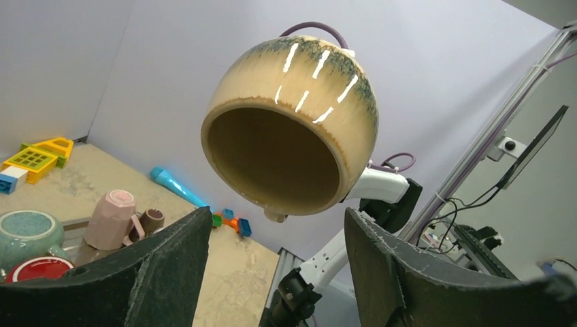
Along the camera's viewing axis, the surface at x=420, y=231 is 32.9 inches out.
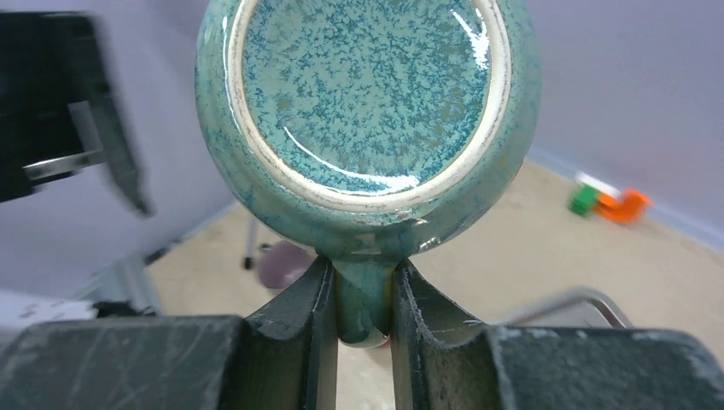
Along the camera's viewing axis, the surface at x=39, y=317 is 17.5 inches out.
